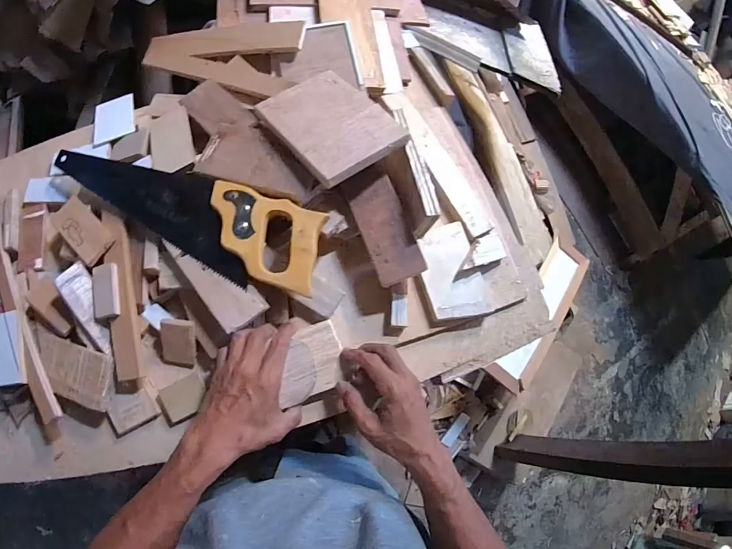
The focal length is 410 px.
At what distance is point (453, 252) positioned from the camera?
543 mm

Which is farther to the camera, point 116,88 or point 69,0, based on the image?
point 116,88

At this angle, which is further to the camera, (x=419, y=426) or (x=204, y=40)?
(x=204, y=40)

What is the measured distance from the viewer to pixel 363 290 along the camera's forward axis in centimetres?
51.2

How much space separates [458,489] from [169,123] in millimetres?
595

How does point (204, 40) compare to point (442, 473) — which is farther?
point (204, 40)

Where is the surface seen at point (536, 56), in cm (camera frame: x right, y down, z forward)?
(55.6, -65.4, 107.3)

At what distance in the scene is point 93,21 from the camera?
0.595m

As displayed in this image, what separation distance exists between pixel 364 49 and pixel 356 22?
66mm

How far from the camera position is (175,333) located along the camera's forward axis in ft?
1.410

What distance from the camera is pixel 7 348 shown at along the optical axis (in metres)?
0.350

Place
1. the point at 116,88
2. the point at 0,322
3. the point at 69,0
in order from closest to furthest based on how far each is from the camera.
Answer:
1. the point at 0,322
2. the point at 69,0
3. the point at 116,88

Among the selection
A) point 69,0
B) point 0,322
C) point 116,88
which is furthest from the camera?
point 116,88

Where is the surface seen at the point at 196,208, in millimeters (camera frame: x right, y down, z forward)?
(-195, -75, 440)

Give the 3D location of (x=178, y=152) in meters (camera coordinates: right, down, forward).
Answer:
(-0.237, -0.154, 0.469)

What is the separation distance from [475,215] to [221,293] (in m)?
0.352

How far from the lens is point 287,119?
0.464 meters

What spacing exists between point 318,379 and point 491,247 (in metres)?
0.285

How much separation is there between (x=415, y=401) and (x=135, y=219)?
1.282 ft

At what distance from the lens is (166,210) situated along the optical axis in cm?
44.2

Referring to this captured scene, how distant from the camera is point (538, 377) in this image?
140.0 centimetres

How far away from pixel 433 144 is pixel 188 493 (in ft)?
1.780

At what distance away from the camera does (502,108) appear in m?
1.725
